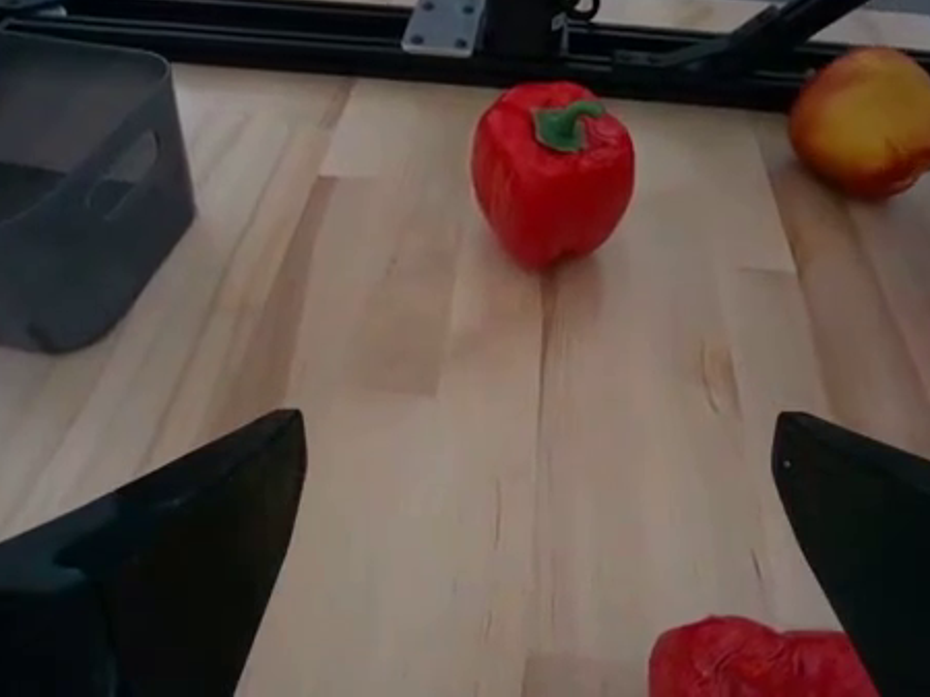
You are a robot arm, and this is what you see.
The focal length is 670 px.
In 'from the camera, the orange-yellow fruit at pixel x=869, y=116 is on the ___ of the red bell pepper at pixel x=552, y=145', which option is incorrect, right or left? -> left
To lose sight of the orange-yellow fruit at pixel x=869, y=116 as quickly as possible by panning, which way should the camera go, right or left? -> left
